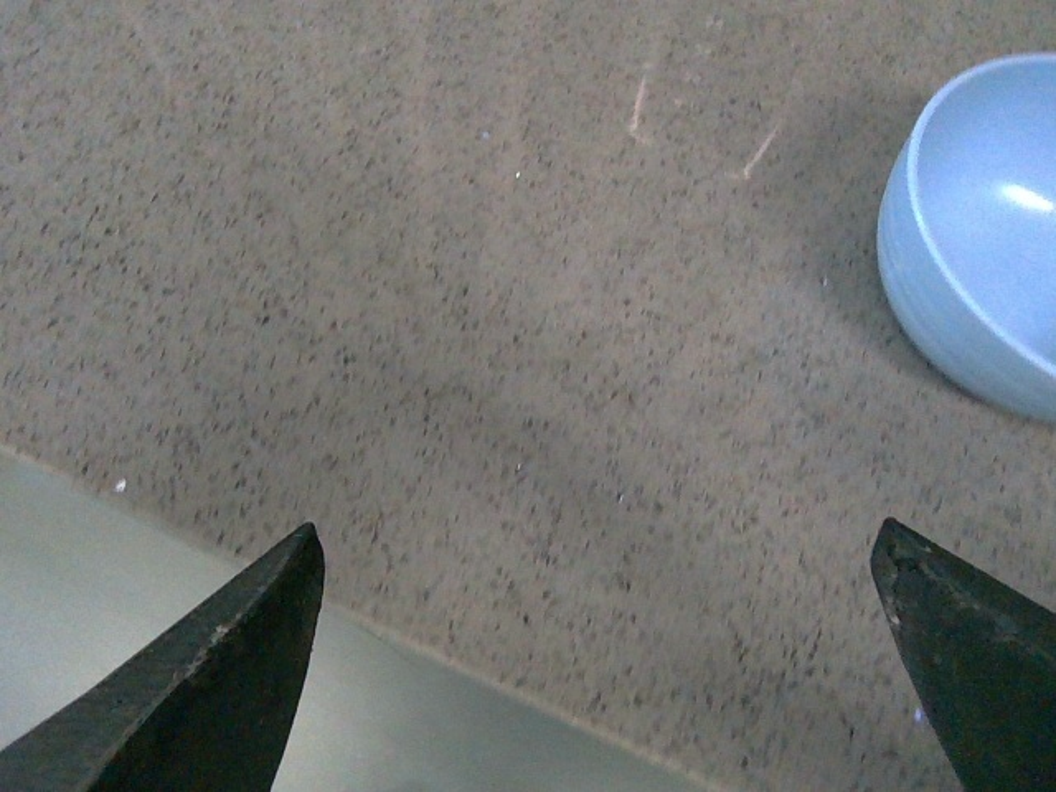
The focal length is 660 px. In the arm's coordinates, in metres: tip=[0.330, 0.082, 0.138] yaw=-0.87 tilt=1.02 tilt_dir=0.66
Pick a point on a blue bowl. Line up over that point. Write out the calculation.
Blue bowl: pixel (982, 231)
Going straight down, the gripper lands at: (521, 650)
Error right in the image: about 0.182 m
Error up in the image: about 0.162 m
Image right, in the arm's axes = (cos(yaw), sin(yaw)) = (cos(-0.87), sin(-0.87)) = (0.645, -0.764)
Image up, in the arm's axes = (-sin(yaw), cos(yaw)) = (0.764, 0.645)
Move = error right * image right + error up * image up = 0.182 * (0.645, -0.764) + 0.162 * (0.764, 0.645) = (0.241, -0.035) m
New position = tip + move = (0.330, 0.082) + (0.241, -0.035) = (0.571, 0.047) m
Length of the move = sqrt(0.241^2 + (-0.035)^2) = 0.244 m
Already lined up (within 0.02 m)? 0.244 >= 0.02, so no
